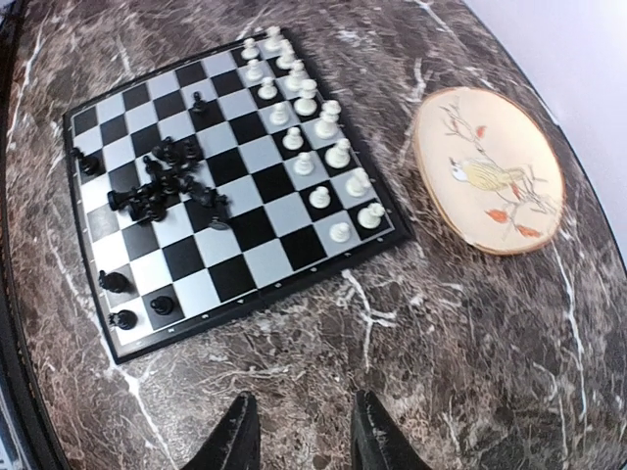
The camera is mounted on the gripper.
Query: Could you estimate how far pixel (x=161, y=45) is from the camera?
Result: 348 millimetres
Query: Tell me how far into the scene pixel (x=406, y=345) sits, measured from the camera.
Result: 280 millimetres
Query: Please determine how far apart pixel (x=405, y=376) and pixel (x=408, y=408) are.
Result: 31 millimetres
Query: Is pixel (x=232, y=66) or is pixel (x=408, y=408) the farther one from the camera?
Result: pixel (x=232, y=66)
